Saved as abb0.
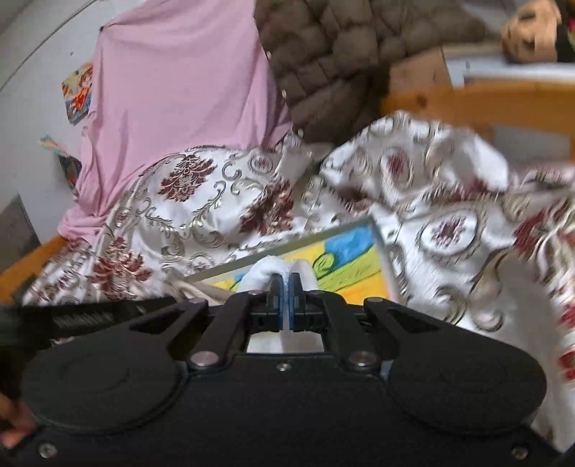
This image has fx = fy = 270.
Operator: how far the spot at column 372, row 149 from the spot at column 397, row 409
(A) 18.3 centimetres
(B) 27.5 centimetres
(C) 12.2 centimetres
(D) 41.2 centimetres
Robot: D
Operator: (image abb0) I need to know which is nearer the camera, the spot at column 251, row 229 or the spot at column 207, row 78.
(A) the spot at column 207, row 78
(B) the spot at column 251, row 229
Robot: B
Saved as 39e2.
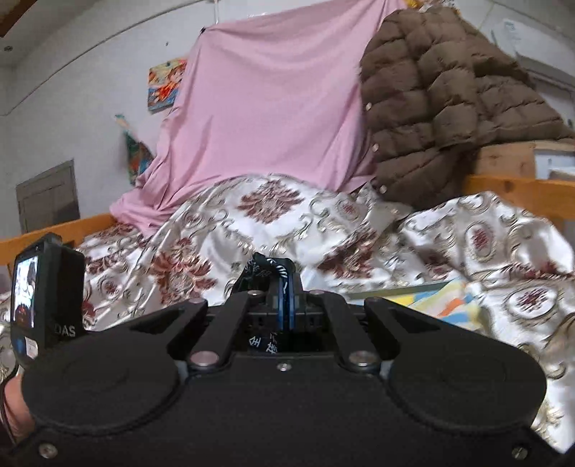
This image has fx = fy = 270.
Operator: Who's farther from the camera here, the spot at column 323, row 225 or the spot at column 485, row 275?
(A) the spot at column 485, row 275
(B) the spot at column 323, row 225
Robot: B
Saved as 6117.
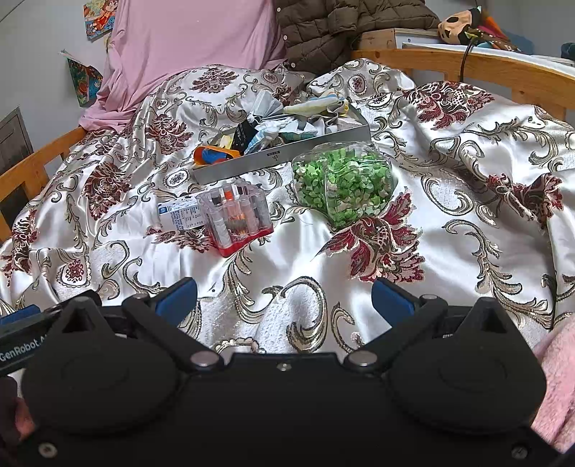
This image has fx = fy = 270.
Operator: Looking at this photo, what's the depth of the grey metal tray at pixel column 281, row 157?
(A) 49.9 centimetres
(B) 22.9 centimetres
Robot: A
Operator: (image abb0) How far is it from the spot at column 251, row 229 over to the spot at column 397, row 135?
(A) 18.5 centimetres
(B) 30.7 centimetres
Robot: B
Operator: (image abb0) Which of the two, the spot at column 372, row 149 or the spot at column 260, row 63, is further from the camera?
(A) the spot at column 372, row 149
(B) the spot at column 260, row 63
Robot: B
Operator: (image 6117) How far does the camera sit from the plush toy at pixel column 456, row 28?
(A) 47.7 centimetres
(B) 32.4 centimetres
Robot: A
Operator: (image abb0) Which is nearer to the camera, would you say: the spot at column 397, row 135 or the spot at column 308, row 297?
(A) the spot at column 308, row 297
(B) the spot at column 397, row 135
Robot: A
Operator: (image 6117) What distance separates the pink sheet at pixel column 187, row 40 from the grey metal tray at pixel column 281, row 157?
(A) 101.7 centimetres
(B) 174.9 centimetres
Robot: A
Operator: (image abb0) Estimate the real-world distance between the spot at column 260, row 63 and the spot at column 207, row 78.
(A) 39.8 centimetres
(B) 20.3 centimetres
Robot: B
